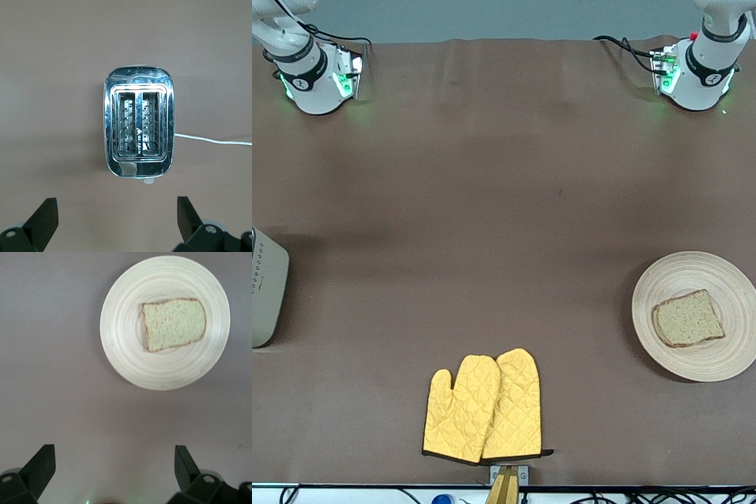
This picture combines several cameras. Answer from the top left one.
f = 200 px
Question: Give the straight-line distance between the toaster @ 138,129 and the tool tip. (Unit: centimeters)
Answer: About 28.5 centimetres

